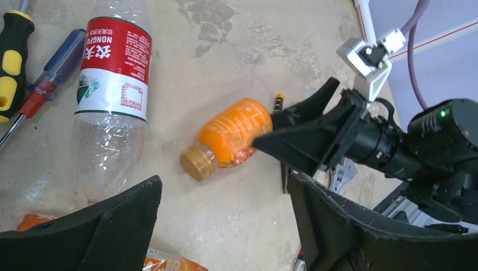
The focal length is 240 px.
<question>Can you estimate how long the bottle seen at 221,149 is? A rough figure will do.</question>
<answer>approximately 117 mm</answer>
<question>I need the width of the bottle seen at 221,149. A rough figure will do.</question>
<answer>approximately 59 mm</answer>
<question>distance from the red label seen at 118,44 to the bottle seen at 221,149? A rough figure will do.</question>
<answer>approximately 140 mm</answer>
